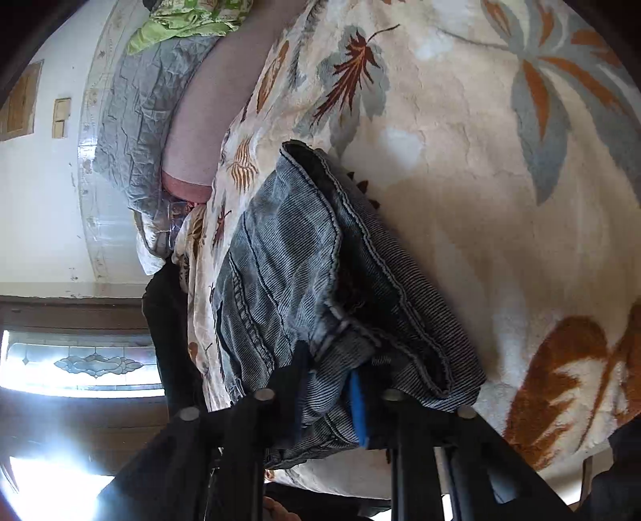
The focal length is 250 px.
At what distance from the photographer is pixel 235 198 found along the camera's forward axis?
384 mm

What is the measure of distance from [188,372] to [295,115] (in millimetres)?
699

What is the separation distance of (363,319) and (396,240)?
1.73 inches

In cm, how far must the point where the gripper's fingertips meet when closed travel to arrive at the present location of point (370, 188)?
10.4

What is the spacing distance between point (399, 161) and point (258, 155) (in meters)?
0.192

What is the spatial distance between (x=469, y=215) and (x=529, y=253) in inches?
1.32

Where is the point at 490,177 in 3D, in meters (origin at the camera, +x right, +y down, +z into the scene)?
(0.075, -0.047, 0.086)

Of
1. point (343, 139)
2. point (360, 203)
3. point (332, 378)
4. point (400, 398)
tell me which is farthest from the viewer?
point (343, 139)

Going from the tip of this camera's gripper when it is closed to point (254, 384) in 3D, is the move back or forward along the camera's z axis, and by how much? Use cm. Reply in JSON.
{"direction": "forward", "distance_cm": 3.6}

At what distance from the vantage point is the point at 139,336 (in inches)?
41.70

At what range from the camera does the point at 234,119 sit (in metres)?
0.481

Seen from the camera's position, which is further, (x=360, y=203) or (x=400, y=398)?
(x=360, y=203)

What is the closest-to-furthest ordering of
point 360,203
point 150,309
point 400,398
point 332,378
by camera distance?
point 400,398, point 332,378, point 360,203, point 150,309

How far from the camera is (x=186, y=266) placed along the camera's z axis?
699 mm

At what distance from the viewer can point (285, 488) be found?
0.271 metres

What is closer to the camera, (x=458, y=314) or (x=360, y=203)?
(x=458, y=314)

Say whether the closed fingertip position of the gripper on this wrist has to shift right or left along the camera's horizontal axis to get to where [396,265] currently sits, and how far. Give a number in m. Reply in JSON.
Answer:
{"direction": "right", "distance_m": 0.032}

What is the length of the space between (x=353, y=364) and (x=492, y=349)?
0.208 ft

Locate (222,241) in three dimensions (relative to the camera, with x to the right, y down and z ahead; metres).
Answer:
(-0.195, -0.078, 0.436)

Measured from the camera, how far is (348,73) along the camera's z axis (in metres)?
0.165

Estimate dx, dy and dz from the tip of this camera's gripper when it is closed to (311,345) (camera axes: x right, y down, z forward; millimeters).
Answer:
(-7, -8, -18)

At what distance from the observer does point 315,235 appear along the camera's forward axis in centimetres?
13.2

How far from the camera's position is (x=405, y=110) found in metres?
0.121

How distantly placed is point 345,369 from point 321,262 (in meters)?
0.053

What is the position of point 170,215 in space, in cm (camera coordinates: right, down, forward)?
(-50.1, -22.0, 66.5)

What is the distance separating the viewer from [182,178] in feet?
1.903

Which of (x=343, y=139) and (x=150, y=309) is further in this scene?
(x=150, y=309)
